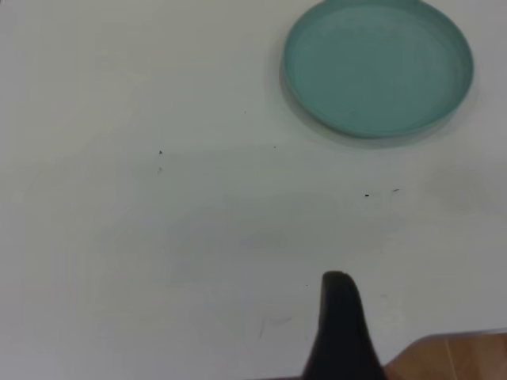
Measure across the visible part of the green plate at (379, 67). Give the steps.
Real size ≈ 19.7 cm
Edge pixels: (283, 69), (473, 69)
Size in pixels = 473 - 283 = 190 px
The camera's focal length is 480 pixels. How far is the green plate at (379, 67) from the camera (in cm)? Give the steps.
Distance from the camera = focal length * real size / size in pixels = 480 * 19.7 / 190 = 49.8 cm
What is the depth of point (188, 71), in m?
0.54
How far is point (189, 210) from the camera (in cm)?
46.7
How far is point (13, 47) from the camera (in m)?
0.56
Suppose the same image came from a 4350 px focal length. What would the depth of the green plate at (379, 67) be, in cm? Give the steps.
Distance from the camera = focal length * real size / size in pixels = 4350 * 19.7 / 190 = 451.0 cm
